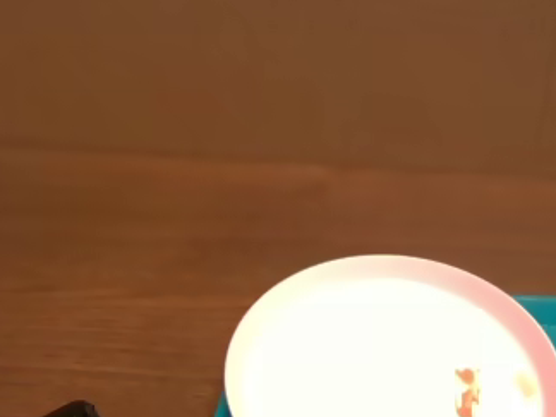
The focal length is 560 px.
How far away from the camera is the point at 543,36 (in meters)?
0.525

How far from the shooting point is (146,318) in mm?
395

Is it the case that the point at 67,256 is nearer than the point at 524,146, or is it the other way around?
the point at 67,256

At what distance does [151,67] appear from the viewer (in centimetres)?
61.4

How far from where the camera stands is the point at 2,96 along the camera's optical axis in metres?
0.659

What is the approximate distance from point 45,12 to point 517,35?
47.1cm

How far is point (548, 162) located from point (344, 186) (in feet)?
0.758

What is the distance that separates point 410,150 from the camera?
60.1 cm

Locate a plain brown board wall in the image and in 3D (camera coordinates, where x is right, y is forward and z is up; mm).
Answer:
(340, 45), at (65, 567, 164)

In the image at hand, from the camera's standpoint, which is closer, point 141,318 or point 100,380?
point 100,380

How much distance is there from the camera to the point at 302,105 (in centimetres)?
60.1

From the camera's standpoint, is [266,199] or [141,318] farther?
[266,199]

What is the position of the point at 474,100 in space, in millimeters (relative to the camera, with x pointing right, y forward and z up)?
(206, 565, 114)

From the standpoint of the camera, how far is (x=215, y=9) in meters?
0.575

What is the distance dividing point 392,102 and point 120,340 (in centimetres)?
36.0

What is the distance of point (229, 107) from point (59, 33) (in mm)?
181

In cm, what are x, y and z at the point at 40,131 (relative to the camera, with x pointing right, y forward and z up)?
(-25.6, 66.9, 8.4)

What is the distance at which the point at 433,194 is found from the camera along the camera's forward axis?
0.547 meters
